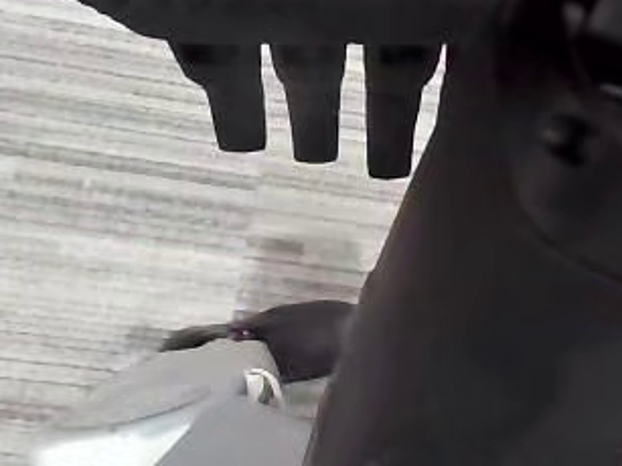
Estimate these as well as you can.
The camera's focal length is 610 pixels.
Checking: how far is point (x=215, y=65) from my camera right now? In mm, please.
117 mm
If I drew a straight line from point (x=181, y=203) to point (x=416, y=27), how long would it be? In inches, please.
22.7 in
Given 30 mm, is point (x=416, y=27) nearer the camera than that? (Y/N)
N
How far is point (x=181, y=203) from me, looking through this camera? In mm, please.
626 mm
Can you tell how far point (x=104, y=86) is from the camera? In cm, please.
64.3 cm
